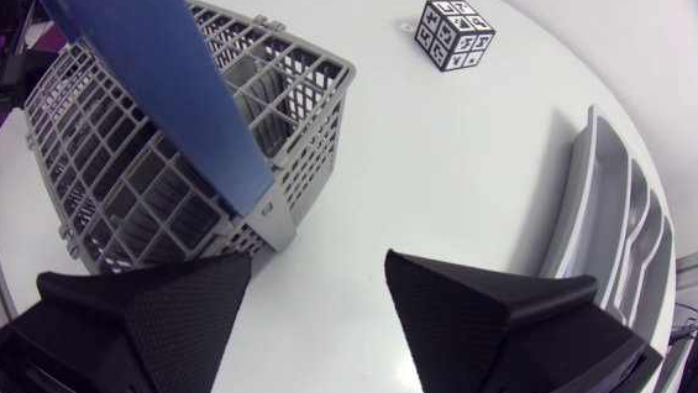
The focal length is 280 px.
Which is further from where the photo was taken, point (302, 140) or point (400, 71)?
point (400, 71)

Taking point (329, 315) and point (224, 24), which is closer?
point (224, 24)

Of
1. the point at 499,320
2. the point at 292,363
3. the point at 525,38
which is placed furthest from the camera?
the point at 525,38

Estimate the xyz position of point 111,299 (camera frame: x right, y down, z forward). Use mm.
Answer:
(-44, 21, 37)

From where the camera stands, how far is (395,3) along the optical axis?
0.32m

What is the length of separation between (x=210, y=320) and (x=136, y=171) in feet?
0.24

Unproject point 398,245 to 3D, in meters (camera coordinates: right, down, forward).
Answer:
(0.039, 0.038, 0.217)

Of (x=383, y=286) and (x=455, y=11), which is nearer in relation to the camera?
(x=383, y=286)

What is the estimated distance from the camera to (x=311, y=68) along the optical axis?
0.12 m

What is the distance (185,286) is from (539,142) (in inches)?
13.59

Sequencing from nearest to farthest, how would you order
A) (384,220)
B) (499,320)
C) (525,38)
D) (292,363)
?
(499,320), (292,363), (384,220), (525,38)

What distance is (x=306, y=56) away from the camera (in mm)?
127

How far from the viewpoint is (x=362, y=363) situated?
0.609 ft

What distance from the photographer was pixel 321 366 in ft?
0.60

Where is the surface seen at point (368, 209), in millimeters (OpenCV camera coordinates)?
(16, 10, 224)

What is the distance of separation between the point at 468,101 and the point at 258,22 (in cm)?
23.1

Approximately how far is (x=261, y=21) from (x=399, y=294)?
14.9cm

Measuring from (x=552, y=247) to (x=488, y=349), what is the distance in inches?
9.04

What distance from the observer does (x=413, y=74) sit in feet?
0.90

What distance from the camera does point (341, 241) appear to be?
0.701 ft

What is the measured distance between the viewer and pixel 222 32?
124 mm

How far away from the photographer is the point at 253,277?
0.20 metres

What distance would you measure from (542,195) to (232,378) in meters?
0.33
